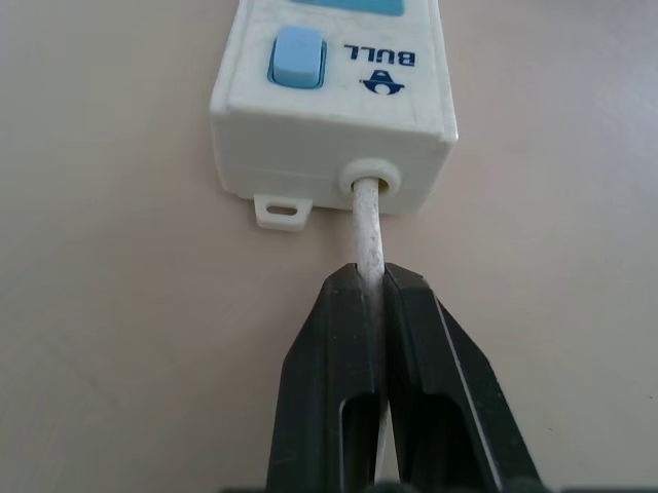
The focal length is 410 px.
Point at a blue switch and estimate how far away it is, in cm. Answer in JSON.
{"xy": [298, 57], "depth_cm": 9.7}
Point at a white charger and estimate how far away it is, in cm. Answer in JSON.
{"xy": [332, 97], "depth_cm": 9.7}
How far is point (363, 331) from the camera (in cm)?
6.8
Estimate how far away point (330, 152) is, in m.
0.10
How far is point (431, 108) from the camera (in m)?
0.10
